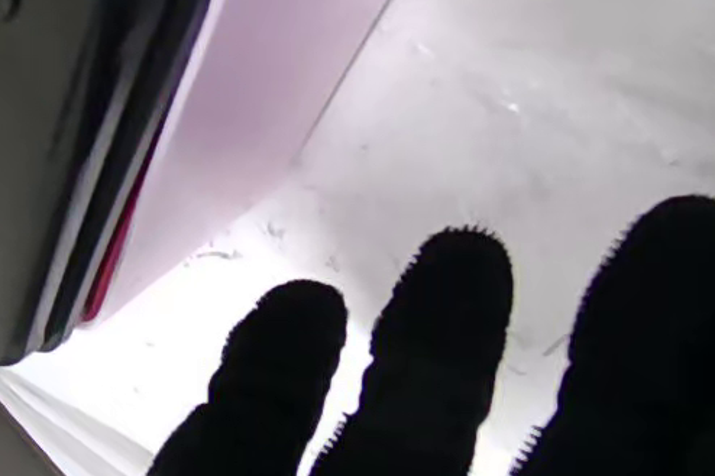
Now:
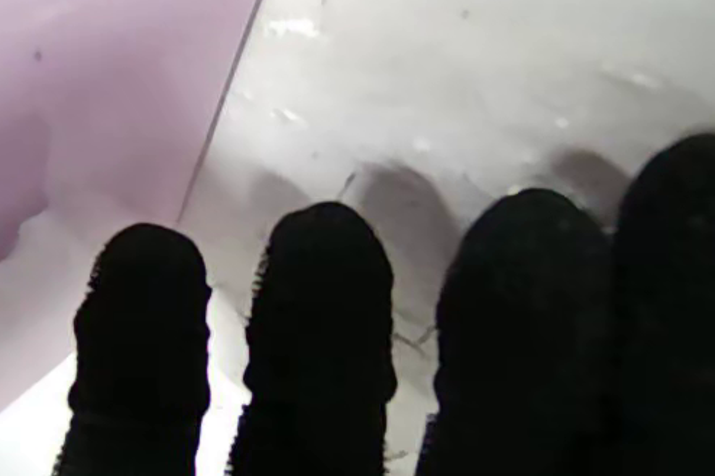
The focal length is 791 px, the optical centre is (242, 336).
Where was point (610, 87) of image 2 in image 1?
[696, 58]
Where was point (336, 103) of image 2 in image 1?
[467, 43]
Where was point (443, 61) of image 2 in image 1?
[569, 21]
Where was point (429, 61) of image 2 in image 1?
[557, 19]
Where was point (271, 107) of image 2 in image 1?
[406, 40]
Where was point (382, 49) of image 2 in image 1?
[519, 5]
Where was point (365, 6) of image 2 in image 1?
out of view
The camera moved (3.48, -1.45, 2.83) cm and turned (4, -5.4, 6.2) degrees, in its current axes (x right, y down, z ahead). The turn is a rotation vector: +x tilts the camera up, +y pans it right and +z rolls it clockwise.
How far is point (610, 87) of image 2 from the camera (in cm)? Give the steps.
Same point in image 1: (696, 58)
Lens distortion: small
With the camera's turn undone = (696, 58) rotated by (-4, 5.4, -6.2) degrees = (756, 52)
Shift in x = 756 - 610 = 146 px
Pixels from centre = 756 - 242 = 514 px
Depth = (focal length * move right - pixels from centre * move ahead) / shift = (791 * 3.48 - 514 * 2.83) / 146 = (2752.68 - 1454.62) / 146 = 1298.06 / 146 = 8.9 cm
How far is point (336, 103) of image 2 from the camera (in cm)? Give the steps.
Same point in image 1: (467, 43)
Lens distortion: small
With the camera's turn undone = (467, 43) rotated by (-4, 5.4, -6.2) degrees = (513, 70)
Shift in x = 513 - 336 = 177 px
Pixels from centre = 513 - 242 = 271 px
Depth = (focal length * move right - pixels from centre * move ahead) / shift = (791 * 3.48 - 271 * 2.83) / 177 = (2752.68 - 766.93) / 177 = 1985.75 / 177 = 11.2 cm
